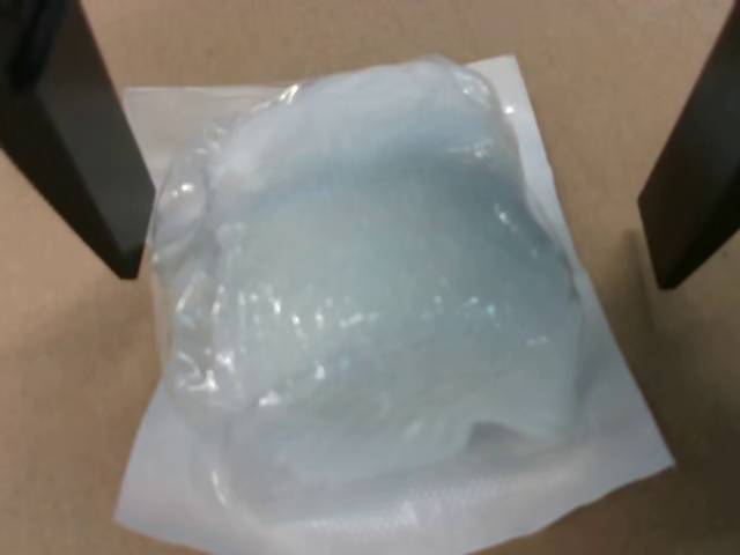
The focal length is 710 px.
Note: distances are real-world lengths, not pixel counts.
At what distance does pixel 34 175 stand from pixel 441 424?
0.06m

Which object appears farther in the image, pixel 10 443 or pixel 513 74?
pixel 513 74

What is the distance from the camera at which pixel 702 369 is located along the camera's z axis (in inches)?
4.40

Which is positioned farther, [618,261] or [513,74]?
[513,74]

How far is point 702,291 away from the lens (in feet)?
0.39

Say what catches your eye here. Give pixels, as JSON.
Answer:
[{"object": "packet", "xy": [370, 313]}]

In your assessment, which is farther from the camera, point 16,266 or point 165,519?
point 16,266

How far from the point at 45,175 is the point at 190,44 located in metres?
0.07

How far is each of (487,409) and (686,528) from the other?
3.2 centimetres

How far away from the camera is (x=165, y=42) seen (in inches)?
6.05

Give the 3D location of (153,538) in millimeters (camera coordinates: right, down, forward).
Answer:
(-31, 37, 101)

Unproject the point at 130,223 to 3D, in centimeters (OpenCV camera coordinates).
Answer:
(-3.7, -0.8, 10.8)

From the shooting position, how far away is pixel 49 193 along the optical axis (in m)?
0.09

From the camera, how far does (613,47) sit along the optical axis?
14.7 centimetres

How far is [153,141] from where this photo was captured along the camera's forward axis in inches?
5.23

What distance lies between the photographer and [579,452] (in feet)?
0.33

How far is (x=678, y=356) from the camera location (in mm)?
113

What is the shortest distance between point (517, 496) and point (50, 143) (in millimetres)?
76
